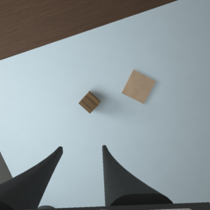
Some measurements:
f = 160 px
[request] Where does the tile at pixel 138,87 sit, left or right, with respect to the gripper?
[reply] right
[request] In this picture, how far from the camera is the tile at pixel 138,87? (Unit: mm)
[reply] 432
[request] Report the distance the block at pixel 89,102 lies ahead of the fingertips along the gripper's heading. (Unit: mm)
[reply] 255
